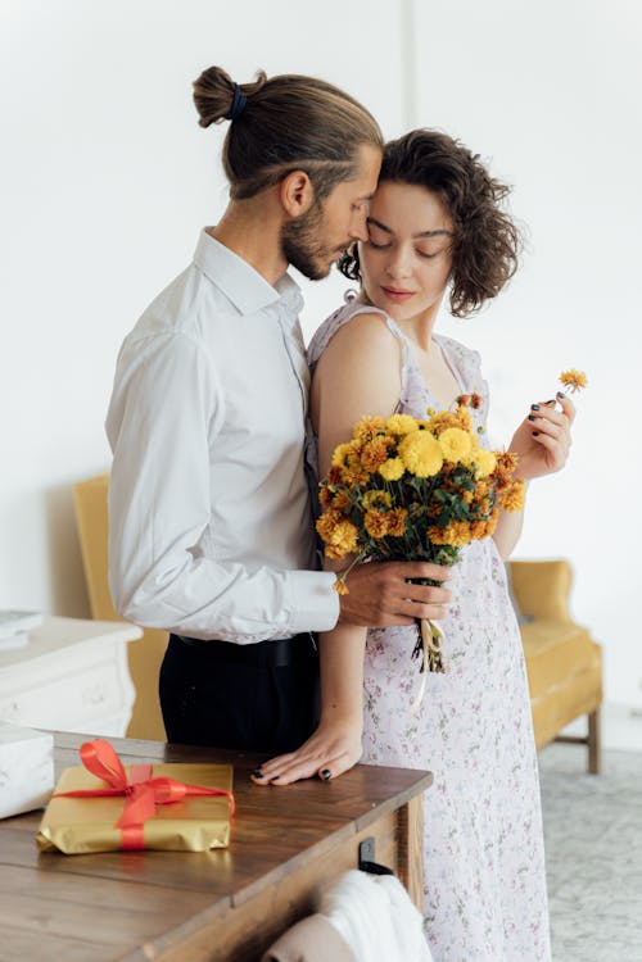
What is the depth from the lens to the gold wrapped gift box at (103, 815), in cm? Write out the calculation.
Edges: (43, 815), (232, 812)
True size across the line of sight ≈ 20.0 cm
Size in the image = √((232 − 43)² + (815 − 812)²) = 189 px
Focal length ≈ 1910 px
Distance from the camera = focal length × true size ÷ size in the image = 1910 × 20.0 ÷ 189 = 202.1 cm
